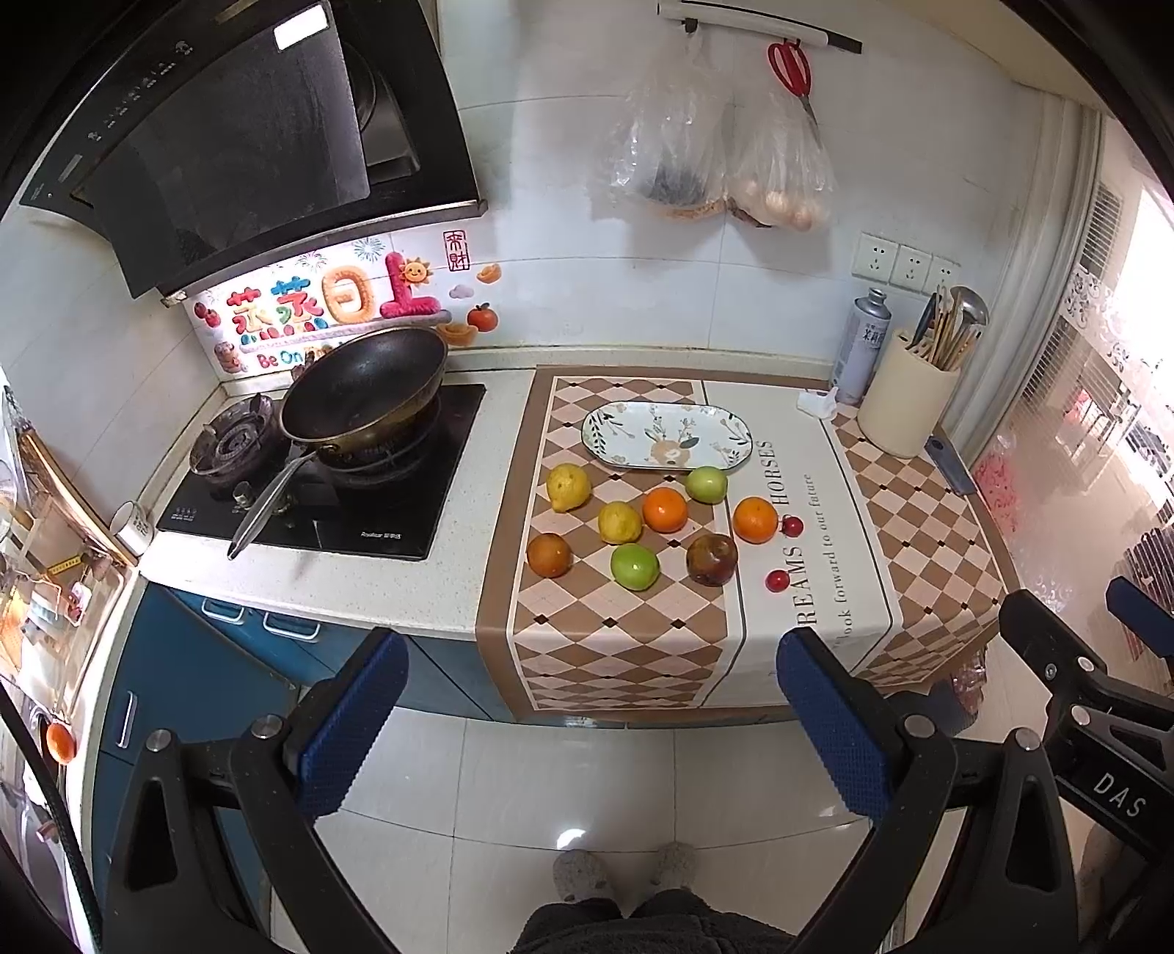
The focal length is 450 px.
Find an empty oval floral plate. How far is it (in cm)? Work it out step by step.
Location: (666, 435)
Edges: (581, 433), (752, 440)
Size in pixels = sqrt((752 - 581)^2 + (440 - 433)^2) = 171 px
Actual size ≈ 28.0 cm
Depth = focal length * actual size / size in pixels = 450 * 28.0 / 171 = 73.7 cm
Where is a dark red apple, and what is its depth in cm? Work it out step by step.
Location: (712, 560)
Edges: (712, 533), (712, 586)
Size in pixels = 586 - 533 = 53 px
Actual size ≈ 6.6 cm
Depth = focal length * actual size / size in pixels = 450 * 6.6 / 53 = 56.0 cm
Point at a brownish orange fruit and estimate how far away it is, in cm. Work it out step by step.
Location: (549, 555)
Edges: (527, 556), (572, 556)
Size in pixels = 572 - 527 = 45 px
Actual size ≈ 5.6 cm
Depth = focal length * actual size / size in pixels = 450 * 5.6 / 45 = 56.0 cm
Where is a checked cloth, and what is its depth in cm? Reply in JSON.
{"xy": [624, 646], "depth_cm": 52.2}
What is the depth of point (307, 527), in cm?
62.4
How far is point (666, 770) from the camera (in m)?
1.036
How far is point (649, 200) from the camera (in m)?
0.522
